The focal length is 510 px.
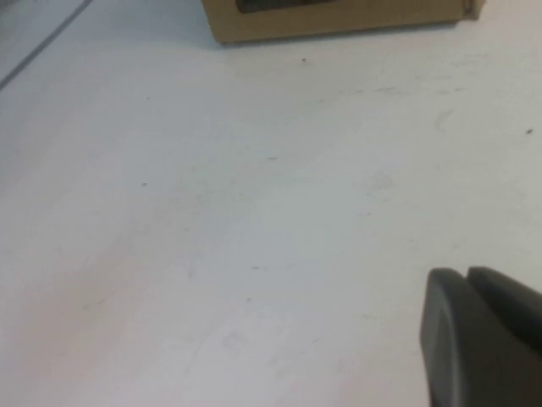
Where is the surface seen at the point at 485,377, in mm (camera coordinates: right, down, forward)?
(25, 19, 58)

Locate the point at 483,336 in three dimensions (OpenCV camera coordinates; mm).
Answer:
(32, 19, 76)

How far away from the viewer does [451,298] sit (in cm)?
9.2

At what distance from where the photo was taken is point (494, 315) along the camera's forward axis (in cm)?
8.6

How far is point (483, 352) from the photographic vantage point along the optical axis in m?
0.070

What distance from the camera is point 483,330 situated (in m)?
0.078

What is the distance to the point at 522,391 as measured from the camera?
5.3 centimetres

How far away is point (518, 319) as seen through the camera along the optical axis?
0.088m

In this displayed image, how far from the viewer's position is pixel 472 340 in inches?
2.91

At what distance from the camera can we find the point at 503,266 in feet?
0.583

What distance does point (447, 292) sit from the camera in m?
0.096

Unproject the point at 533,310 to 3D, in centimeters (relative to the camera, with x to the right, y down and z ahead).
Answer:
(4.6, 1.7, 8.7)
